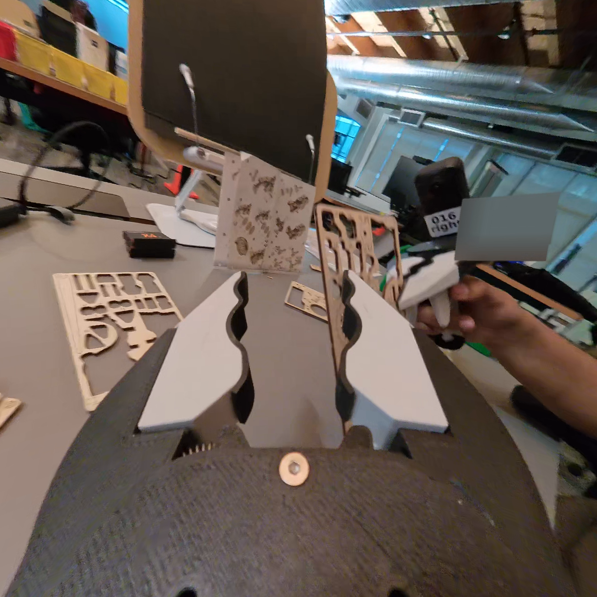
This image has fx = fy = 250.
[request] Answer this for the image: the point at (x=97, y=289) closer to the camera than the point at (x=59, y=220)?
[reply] yes
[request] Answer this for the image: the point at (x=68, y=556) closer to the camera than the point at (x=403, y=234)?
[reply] yes
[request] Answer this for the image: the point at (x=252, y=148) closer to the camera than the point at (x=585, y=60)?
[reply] yes
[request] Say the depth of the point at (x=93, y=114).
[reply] 133.1 centimeters
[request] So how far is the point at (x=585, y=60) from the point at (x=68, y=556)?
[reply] 568.4 centimeters
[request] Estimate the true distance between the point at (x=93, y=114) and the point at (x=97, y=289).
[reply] 170.4 centimeters
